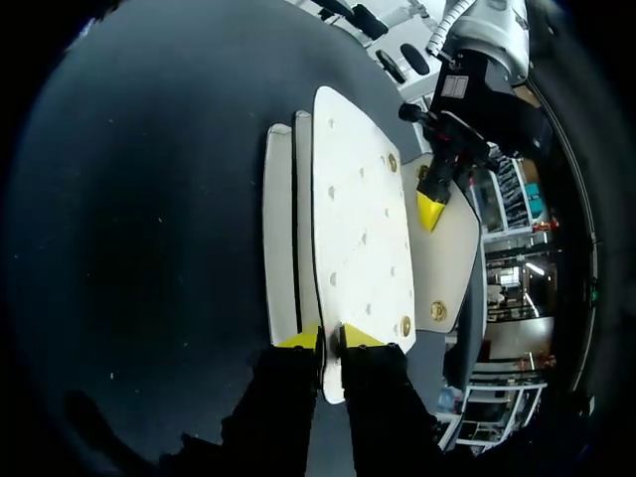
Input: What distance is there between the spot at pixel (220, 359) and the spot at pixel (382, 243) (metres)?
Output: 0.136 metres.
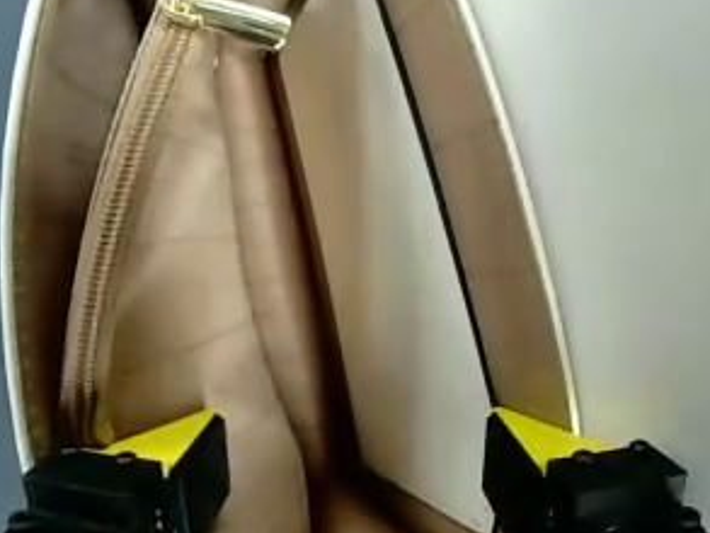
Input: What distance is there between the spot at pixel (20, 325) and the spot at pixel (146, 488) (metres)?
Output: 0.033 metres.
